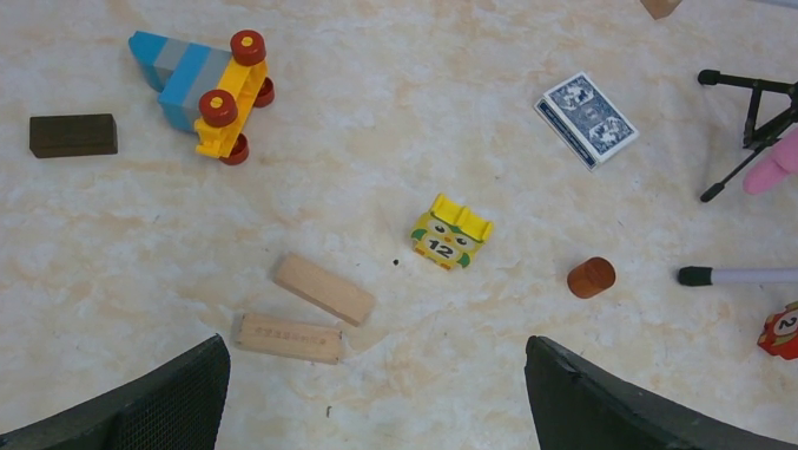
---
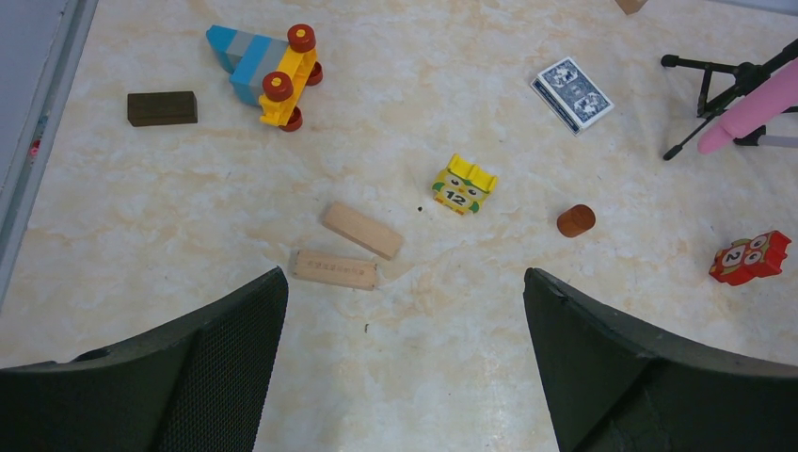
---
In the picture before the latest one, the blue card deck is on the right.
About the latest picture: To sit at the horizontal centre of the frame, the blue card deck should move left.
